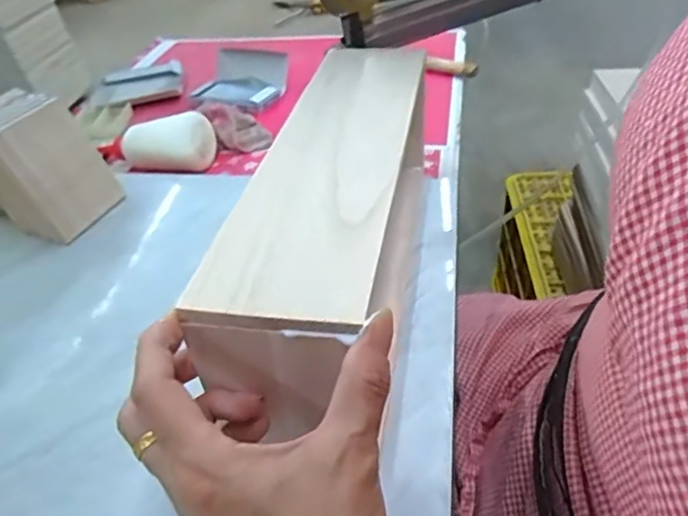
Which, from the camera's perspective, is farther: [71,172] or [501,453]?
[71,172]

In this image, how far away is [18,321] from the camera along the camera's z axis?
441mm

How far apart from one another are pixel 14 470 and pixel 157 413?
178 millimetres

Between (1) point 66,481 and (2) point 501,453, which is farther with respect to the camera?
(2) point 501,453

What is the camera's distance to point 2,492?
0.326 m

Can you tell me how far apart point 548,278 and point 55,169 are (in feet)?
2.696

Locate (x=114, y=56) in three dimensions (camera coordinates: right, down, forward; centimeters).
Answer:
(-47.0, -41.3, 113.8)

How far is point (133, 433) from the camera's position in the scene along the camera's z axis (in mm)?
247

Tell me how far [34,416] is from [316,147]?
0.257m

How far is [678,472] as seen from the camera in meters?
0.148

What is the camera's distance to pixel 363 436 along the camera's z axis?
0.222 metres

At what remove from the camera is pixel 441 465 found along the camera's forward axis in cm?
32.1

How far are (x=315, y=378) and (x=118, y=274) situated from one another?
277 mm

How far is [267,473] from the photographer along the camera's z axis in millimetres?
217

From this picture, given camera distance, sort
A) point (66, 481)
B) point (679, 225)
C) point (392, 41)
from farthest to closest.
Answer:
point (392, 41)
point (66, 481)
point (679, 225)

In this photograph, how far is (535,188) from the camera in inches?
48.73

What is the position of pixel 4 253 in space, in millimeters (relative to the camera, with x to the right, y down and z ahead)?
(-313, -5, 512)

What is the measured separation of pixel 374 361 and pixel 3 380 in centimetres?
30.3

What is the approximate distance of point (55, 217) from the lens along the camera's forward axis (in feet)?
1.721

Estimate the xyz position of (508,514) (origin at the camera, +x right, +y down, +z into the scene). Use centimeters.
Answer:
(10.8, 16.8, 36.5)

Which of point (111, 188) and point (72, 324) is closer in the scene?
point (72, 324)

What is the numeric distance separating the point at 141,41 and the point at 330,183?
1.023m

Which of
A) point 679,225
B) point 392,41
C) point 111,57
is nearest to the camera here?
point 679,225
